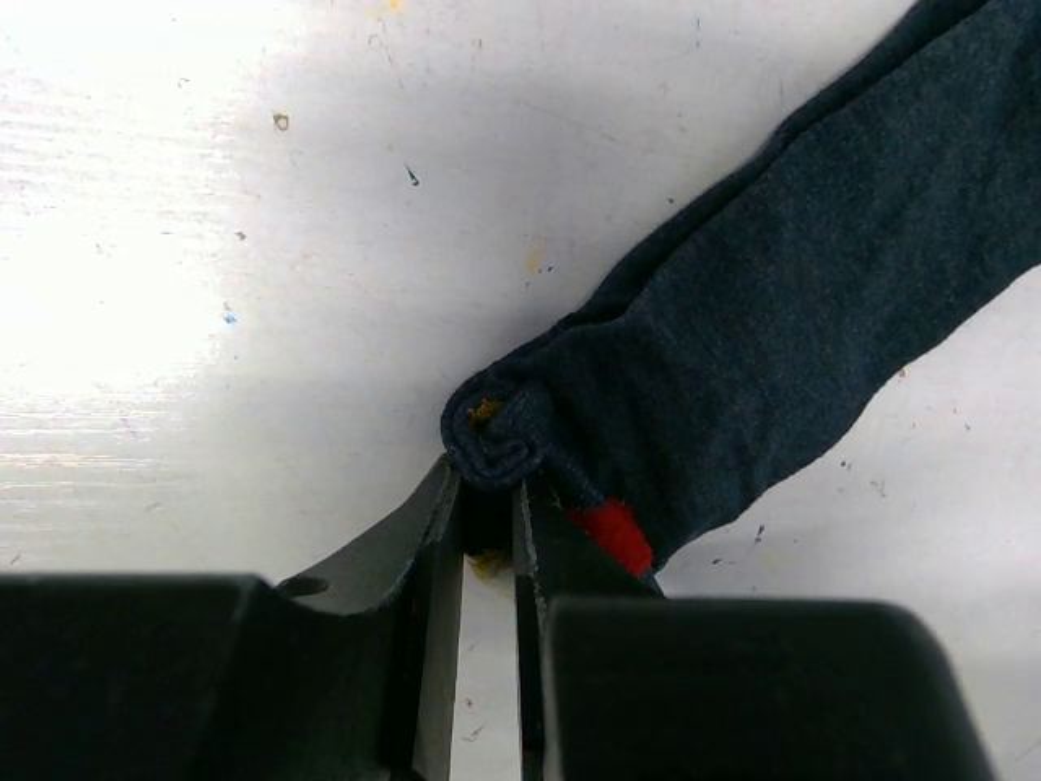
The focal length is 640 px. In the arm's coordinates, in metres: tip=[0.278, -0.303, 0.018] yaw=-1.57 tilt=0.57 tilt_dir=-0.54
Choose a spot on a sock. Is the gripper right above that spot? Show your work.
Sock: pixel (739, 340)
Going straight down, the gripper lands at: (492, 470)
Offset right in the picture ≈ 0.060 m
Offset up in the picture ≈ 0.027 m
Picture right, in the arm's axes = (cos(yaw), sin(yaw)) = (cos(-1.57), sin(-1.57)) = (0.001, -1.000)
Picture up, in the arm's axes = (-sin(yaw), cos(yaw)) = (1.000, 0.001)
Move = offset right × picture right + offset up × picture up = 0.060 × (0.001, -1.000) + 0.027 × (1.000, 0.001) = (0.027, -0.060) m
New position = tip + move = (0.278, -0.303) + (0.027, -0.060) = (0.305, -0.363) m
Distance to move = √(0.027² + (-0.060)²) = 0.066 m
Lined up (within 0.02 m)? 0.066 ≥ 0.02, so no
